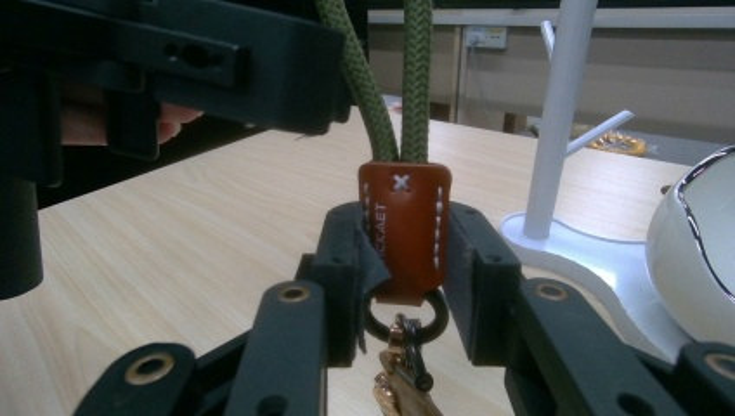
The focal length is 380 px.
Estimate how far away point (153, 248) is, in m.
0.339
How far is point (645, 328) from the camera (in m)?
0.216
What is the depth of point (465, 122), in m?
1.968
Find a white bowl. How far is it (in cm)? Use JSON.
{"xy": [690, 240], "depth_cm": 17.5}
